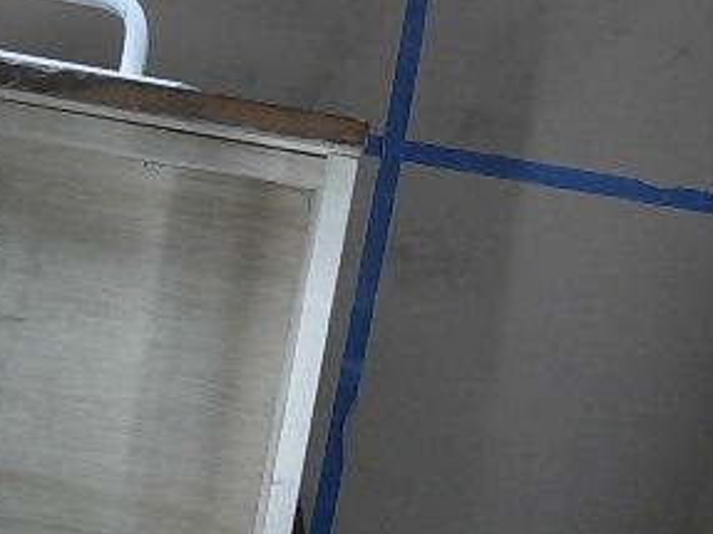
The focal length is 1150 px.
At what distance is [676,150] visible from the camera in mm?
544

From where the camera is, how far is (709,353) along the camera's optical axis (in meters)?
0.557

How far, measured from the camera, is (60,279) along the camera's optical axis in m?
0.411

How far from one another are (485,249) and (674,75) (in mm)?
117

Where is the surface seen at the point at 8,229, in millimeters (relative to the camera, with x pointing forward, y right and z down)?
(409, -126, -13)

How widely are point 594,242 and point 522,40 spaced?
9.9cm

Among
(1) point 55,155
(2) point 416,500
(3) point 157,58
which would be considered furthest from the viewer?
(2) point 416,500

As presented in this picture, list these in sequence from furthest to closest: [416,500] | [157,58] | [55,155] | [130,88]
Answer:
[416,500]
[157,58]
[55,155]
[130,88]

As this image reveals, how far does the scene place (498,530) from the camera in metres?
0.559

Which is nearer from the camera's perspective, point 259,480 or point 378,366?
point 259,480

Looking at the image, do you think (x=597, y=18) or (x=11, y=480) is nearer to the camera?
(x=11, y=480)

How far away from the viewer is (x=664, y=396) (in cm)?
55.7

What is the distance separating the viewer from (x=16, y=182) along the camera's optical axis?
409mm

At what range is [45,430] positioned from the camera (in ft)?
1.352

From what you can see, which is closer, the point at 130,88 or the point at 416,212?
the point at 130,88

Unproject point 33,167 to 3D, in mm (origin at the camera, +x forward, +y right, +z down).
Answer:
(410, -117, -36)

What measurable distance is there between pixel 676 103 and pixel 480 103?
90 mm

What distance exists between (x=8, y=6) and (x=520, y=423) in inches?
12.06

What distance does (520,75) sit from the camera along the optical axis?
21.02 inches

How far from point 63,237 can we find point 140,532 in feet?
0.363

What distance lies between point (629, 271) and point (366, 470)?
0.506 feet

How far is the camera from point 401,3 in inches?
20.70

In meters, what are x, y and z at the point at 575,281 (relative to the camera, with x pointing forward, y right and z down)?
(0.548, 0.101, 0.007)
